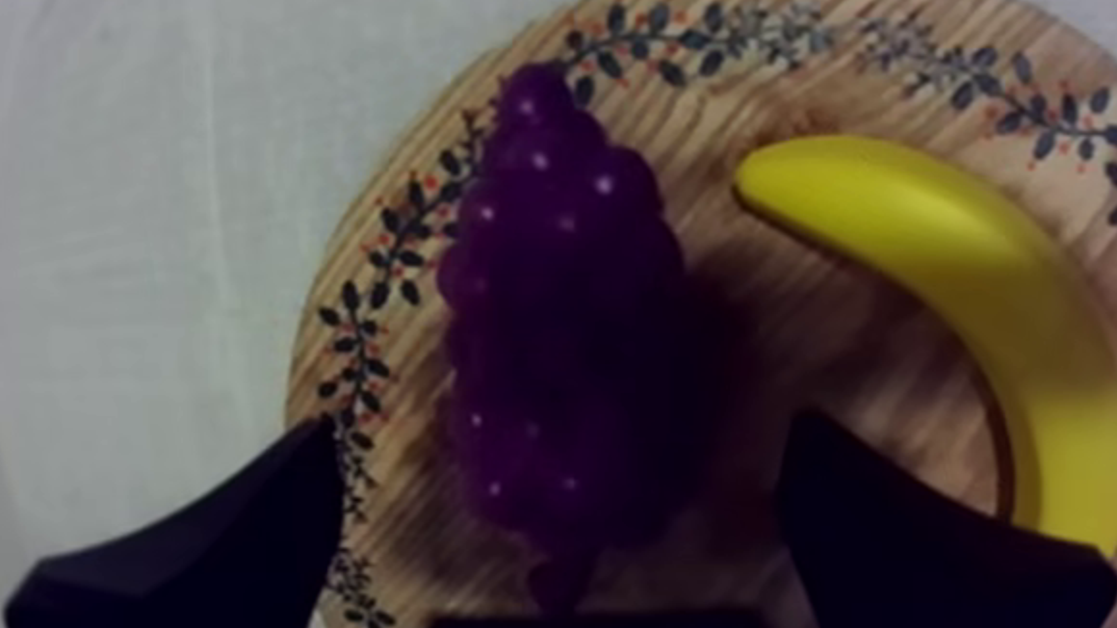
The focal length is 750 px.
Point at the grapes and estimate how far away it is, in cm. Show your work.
Pixel: (561, 320)
Edge pixels: (445, 340), (684, 333)
Size in the image = sqrt((684 - 445)**2 + (340 - 333)**2) = 239 px
True size ~ 5.6 cm
Depth = focal length * true size / size in the image = 750 * 5.6 / 239 = 17.6 cm
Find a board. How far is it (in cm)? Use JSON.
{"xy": [857, 35], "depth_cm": 17.0}
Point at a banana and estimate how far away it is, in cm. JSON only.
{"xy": [1004, 320], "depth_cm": 14.2}
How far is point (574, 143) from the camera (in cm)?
16.9
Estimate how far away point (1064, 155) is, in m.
0.155
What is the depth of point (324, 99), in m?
0.236
